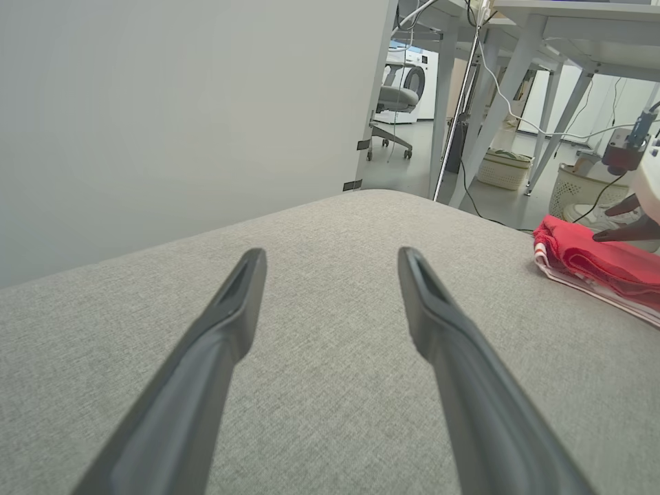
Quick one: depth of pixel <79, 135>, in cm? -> About 38.2 centimetres
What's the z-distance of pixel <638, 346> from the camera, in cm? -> About 27.4 centimetres
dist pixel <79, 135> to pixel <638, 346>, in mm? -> About 603 millimetres
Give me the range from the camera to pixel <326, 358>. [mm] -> About 199 millimetres
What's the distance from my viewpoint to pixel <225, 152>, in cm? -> About 52.6 centimetres
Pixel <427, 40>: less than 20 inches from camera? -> Nope
